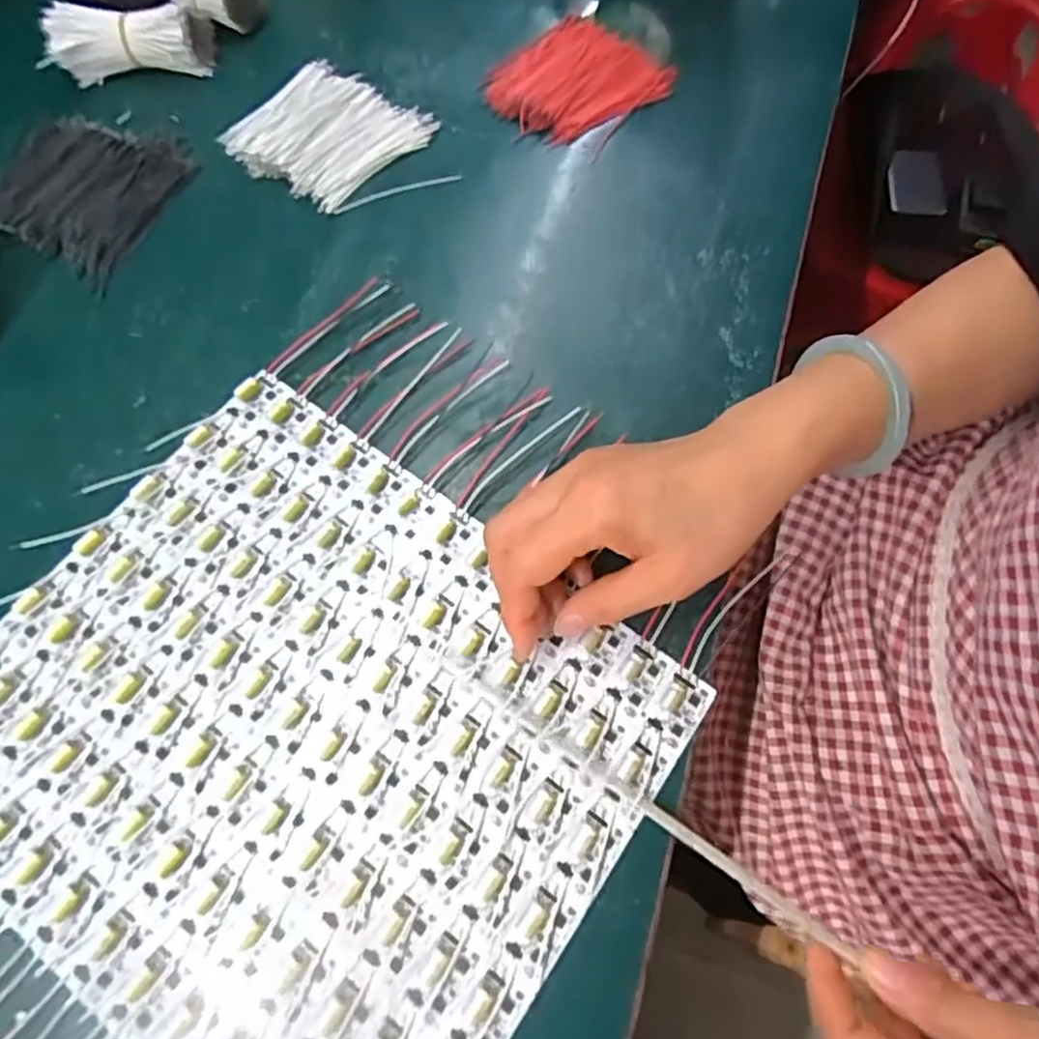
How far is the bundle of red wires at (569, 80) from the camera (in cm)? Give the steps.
Opposite edges: (496, 113), (641, 45)
True size ≈ 10.5 cm
Size in the image = √((641 - 496)² + (113 - 45)²) = 160 px
Focal length ≈ 710 px
Depth = focal length × true size / size in the image = 710 × 10.5 / 160 = 46.6 cm
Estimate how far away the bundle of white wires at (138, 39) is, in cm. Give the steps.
Opposite edges: (44, 44), (216, 47)
True size ≈ 11.1 cm
Size in the image = √((216 - 44)² + (47 - 44)²) = 172 px
Depth = focal length × true size / size in the image = 710 × 11.1 / 172 = 45.8 cm
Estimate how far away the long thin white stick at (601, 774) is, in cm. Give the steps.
Opposite edges: (465, 657), (858, 970)
True size ≈ 21.8 cm
Size in the image = √((858 - 465)² + (970 - 657)²) = 502 px
Depth = focal length × true size / size in the image = 710 × 21.8 / 502 = 30.8 cm
